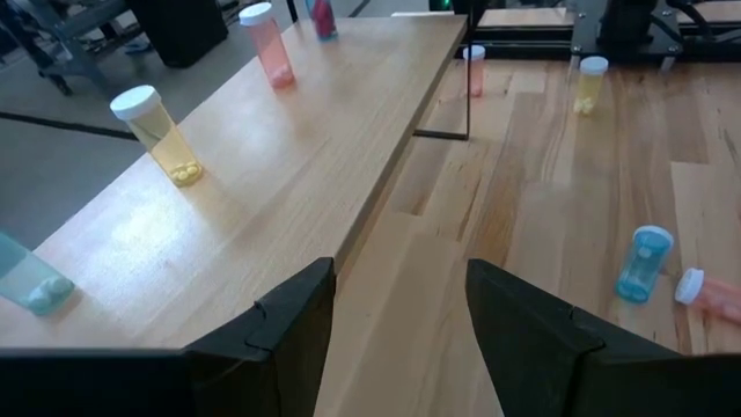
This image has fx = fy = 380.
Pulling the yellow medicine bottle at 137,108 to centre it in the picture: is the leading edge its right or left side? right
To pass between the pink bottle at 703,293 and the yellow medicine bottle at 137,108 without going around either, which side of the pink bottle at 703,293 should the fingers skim past, left or right? left
After spinning the image a half circle, would the pink bottle at 703,293 lie right or left of centre? left
